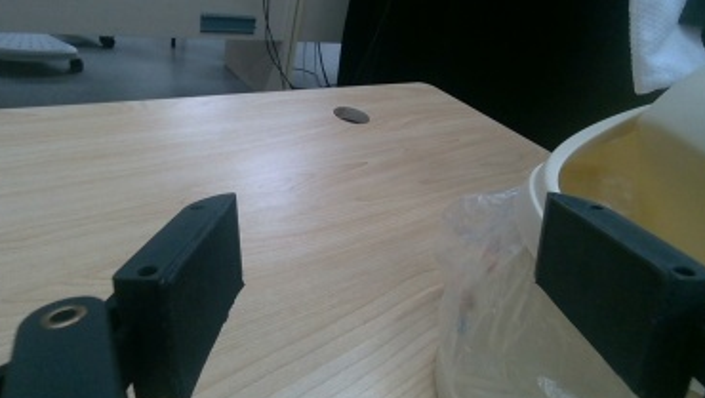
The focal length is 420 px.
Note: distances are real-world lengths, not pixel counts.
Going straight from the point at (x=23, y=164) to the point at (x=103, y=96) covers 1.46 meters.
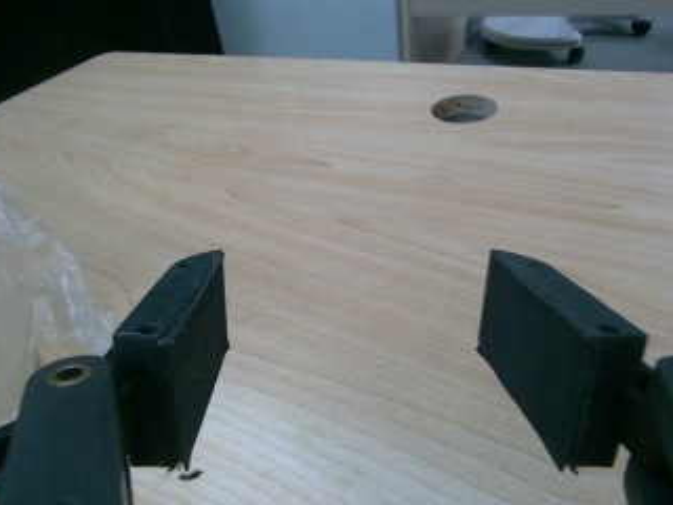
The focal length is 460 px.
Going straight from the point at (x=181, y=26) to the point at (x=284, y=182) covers 1.39 meters.
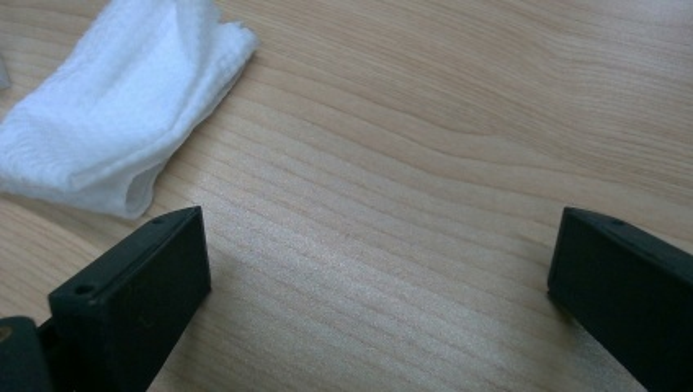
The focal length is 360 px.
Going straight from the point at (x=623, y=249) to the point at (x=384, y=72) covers 0.09 meters.
